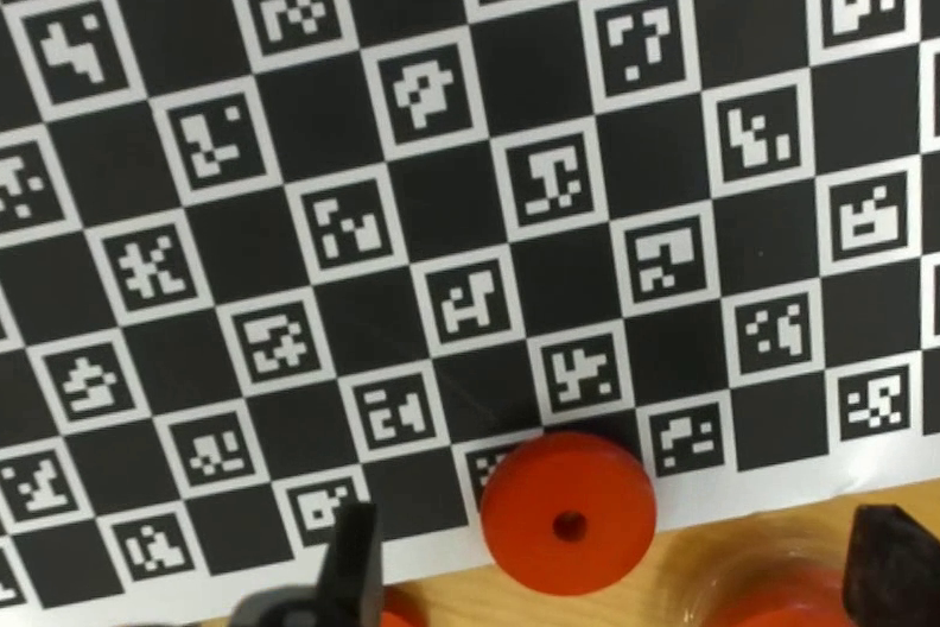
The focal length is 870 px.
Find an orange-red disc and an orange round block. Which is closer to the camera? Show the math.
Orange-red disc: at (405, 626), depth: about 21.9 cm
Orange round block: at (569, 499), depth: about 18.1 cm
Depths: 18.1 < 21.9
Closer: orange round block
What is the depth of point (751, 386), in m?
0.183
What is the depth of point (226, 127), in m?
0.162
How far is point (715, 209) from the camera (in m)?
0.169
